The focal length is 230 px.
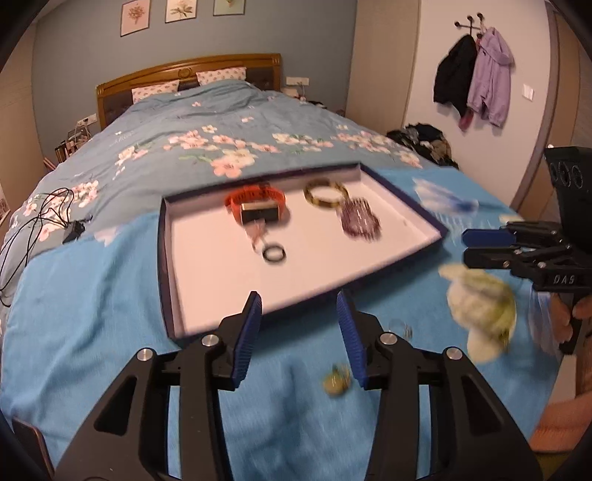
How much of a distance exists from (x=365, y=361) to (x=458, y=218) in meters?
0.350

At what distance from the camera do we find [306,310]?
174 millimetres

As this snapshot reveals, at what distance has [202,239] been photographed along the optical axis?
0.234 metres

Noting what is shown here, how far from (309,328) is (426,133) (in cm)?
177.8

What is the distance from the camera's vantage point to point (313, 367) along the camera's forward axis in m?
0.146

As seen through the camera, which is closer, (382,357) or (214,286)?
(382,357)

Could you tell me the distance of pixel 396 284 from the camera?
0.208m

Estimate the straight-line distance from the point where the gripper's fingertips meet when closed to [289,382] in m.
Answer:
0.066

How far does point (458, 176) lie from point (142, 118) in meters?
1.690

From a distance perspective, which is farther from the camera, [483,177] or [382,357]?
[483,177]

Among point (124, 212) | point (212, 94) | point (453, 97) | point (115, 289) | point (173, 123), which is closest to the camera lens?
point (115, 289)

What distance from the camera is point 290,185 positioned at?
1.021 ft

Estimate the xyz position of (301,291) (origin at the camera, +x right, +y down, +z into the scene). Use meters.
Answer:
(0.003, 0.046, 0.196)

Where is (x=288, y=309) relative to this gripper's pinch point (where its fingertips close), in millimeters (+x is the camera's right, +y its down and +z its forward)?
(-7, 15, 25)

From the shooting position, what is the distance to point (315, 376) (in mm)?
140

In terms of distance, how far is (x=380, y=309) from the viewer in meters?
0.186

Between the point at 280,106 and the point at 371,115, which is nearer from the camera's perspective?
the point at 280,106

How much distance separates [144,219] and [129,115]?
1644mm

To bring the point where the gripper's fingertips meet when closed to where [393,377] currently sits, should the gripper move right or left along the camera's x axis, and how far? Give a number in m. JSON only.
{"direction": "right", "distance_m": 0.030}

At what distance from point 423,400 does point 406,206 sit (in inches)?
9.56

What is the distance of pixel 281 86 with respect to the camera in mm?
1969

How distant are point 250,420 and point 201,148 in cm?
60.2

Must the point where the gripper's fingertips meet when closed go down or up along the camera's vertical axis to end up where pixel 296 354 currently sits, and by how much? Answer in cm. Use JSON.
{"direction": "down", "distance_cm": 5.1}

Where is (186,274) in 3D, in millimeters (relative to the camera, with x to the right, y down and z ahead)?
(-108, 34, 198)

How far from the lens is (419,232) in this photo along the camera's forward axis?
27.1cm

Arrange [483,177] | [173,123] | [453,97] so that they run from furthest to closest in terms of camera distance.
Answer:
[483,177], [453,97], [173,123]

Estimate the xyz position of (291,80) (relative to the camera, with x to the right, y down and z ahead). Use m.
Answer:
(-0.078, -1.647, 1.955)
